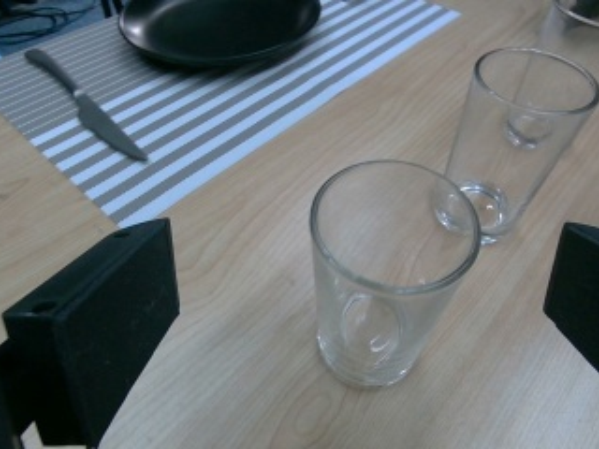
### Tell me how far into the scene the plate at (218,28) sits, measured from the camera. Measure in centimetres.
Close to 45 cm.

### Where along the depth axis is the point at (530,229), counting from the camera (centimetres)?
Looks like 28 cm.

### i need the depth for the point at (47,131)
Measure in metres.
It's 0.36 m away.

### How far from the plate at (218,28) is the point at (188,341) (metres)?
My estimate is 0.36 m.

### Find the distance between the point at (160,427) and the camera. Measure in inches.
The camera is 8 in from the point at (160,427).

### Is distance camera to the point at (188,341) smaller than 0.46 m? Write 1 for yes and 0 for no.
1

